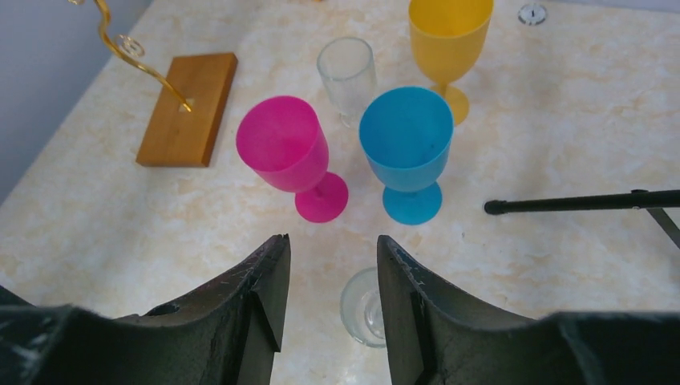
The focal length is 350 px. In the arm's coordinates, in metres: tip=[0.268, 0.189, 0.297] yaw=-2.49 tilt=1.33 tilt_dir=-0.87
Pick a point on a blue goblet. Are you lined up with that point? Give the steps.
Blue goblet: pixel (406, 119)
Where the gripper would land if it went straight down: (384, 320)
Offset right in the image ≈ 0.043 m
Offset up in the image ≈ 0.171 m
Image right, in the arm's axes = (cos(yaw), sin(yaw)) = (cos(-2.49), sin(-2.49)) = (-0.795, -0.606)
Image up, in the arm's axes = (-sin(yaw), cos(yaw)) = (0.606, -0.795)
Move = offset right * image right + offset up * image up = 0.043 * (-0.795, -0.606) + 0.171 * (0.606, -0.795) = (0.069, -0.162) m
New position = tip + move = (0.268, 0.189) + (0.069, -0.162) = (0.337, 0.027) m
Distance to move = sqrt(0.069^2 + (-0.162)^2) = 0.176 m
Lined up (within 0.02 m)? 0.176 >= 0.02, so no
